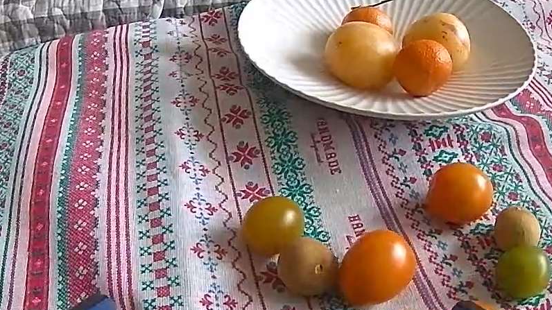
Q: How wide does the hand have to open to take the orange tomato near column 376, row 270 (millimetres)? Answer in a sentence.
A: The real-world width of the orange tomato near column 376, row 270 is close to 38 mm.
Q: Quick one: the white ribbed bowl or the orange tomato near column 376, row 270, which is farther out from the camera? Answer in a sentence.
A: Between the orange tomato near column 376, row 270 and the white ribbed bowl, the more distant from the lens is the white ribbed bowl.
